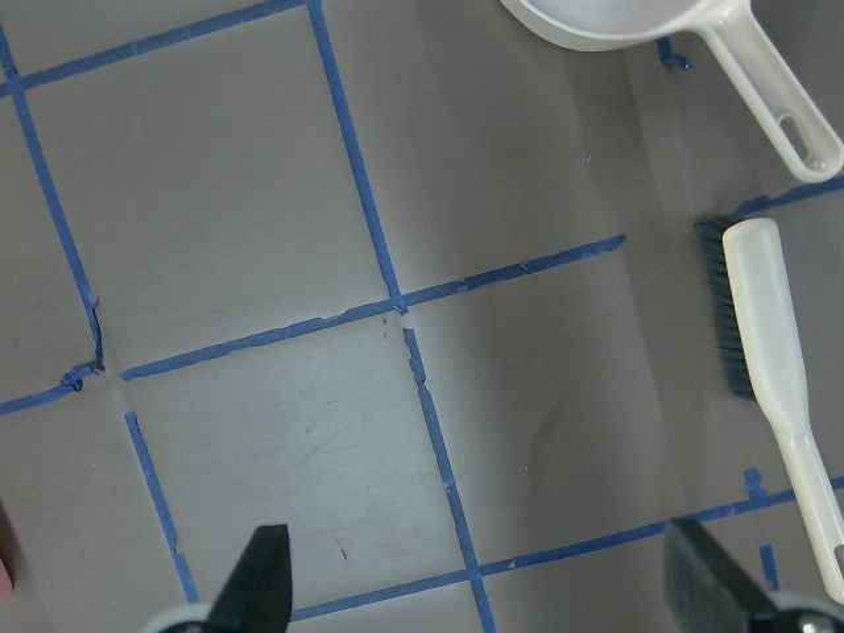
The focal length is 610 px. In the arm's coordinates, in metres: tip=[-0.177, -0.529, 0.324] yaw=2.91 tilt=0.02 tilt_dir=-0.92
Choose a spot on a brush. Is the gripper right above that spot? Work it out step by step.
Brush: at (743, 251)
Spot straight below the gripper: (452, 350)
Error right in the picture ~ 0.200 m
Error up in the picture ~ 0.074 m
Picture right, in the arm's axes = (cos(yaw), sin(yaw)) = (cos(2.91), sin(2.91)) = (-0.973, 0.230)
Picture up, in the arm's axes = (-sin(yaw), cos(yaw)) = (-0.230, -0.973)
Move = error right * picture right + error up * picture up = 0.200 * (-0.973, 0.230) + 0.074 * (-0.230, -0.973) = (-0.212, -0.026) m
Goal = tip + move = (-0.177, -0.529) + (-0.212, -0.026) = (-0.389, -0.555) m
Distance to move = sqrt((-0.212)**2 + (-0.026)**2) = 0.214 m
Lined up (within 0.02 m)? 0.214 >= 0.02, so no
